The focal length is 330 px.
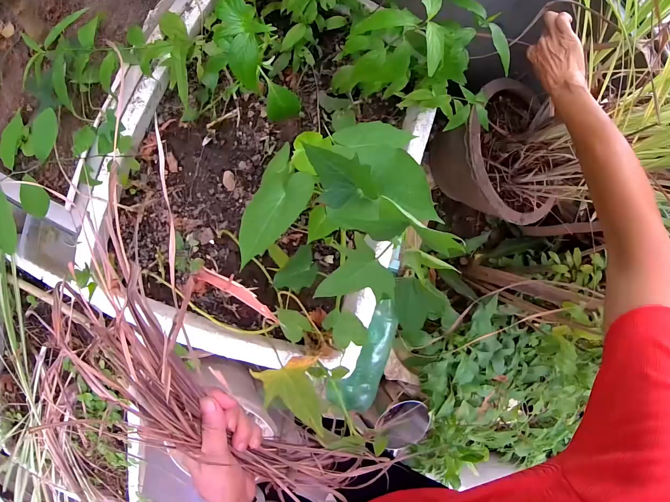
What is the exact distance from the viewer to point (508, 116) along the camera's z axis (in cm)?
52.6

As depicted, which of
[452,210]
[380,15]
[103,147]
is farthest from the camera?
[452,210]

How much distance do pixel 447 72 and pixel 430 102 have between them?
0.166 ft

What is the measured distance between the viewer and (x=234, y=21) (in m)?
0.206

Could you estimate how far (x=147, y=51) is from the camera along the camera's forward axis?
31.3cm

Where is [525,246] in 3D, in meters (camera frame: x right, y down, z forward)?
(0.495, -0.006, 0.770)

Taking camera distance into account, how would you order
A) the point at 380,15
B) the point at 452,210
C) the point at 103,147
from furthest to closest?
the point at 452,210, the point at 103,147, the point at 380,15

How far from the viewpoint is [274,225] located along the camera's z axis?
303 millimetres

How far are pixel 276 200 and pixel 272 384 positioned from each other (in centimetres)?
21.0

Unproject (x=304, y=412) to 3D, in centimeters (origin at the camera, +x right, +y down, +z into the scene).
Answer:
(-4.0, 18.4, 34.8)

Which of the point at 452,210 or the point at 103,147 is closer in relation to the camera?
the point at 103,147

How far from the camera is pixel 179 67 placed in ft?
1.106

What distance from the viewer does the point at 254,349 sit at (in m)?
0.423

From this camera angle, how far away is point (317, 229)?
33.7cm

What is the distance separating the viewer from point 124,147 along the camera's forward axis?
0.334m

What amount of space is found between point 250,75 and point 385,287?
208 mm

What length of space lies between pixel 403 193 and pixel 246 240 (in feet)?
0.500

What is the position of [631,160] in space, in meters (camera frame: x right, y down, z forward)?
(0.258, -0.076, 0.197)

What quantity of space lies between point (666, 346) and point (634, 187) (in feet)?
0.456

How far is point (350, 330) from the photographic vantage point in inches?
14.82

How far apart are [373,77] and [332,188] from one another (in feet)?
0.487

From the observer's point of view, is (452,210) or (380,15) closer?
(380,15)
